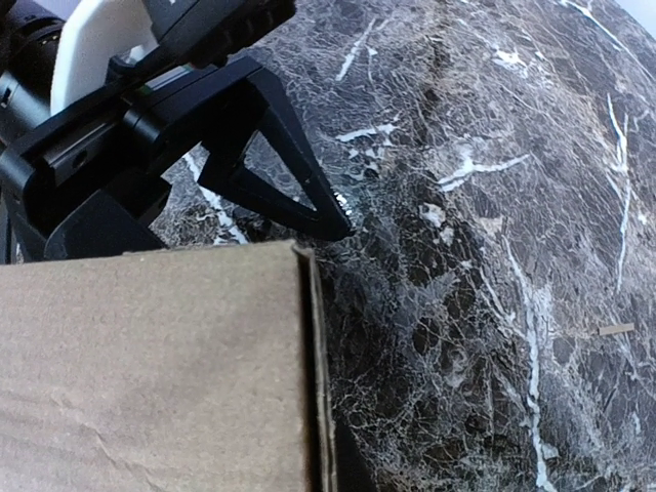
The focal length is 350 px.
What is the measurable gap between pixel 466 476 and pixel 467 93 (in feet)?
0.802

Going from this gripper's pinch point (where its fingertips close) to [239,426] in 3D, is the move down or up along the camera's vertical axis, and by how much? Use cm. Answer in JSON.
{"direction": "up", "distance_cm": 2.8}

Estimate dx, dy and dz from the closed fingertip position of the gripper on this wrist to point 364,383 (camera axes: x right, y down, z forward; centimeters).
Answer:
(2.4, 2.0, 8.1)

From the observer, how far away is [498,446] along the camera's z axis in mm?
151

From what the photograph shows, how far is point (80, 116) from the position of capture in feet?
0.254

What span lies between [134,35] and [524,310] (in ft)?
0.713

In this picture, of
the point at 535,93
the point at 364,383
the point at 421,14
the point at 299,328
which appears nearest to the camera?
the point at 299,328

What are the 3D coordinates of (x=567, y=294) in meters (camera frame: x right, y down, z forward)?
(0.146, 0.028, 0.170)

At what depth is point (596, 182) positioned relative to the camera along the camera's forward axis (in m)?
0.186

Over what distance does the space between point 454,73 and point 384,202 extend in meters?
0.124

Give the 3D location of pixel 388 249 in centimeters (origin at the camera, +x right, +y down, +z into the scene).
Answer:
(4.0, 0.2, 19.5)

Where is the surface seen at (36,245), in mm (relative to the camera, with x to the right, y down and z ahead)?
(-87, 0, 85)

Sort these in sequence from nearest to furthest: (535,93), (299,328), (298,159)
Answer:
(299,328) → (298,159) → (535,93)

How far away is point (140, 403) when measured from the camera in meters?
0.041

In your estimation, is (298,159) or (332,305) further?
(332,305)

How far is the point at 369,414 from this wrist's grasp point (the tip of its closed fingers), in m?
0.087

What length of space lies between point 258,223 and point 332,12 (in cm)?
21.1

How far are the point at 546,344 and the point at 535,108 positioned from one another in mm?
166

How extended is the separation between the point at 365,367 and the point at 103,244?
0.145m

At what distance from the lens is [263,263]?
0.060m

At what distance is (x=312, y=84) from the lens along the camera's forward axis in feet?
0.792

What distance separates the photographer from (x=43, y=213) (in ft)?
0.248

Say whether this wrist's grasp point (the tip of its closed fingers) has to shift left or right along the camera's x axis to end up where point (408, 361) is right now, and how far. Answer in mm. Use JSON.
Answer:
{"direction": "right", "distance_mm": 47}

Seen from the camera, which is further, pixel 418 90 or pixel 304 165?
pixel 418 90

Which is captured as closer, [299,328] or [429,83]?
[299,328]

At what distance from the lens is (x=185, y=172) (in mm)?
233

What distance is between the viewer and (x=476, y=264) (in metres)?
0.184
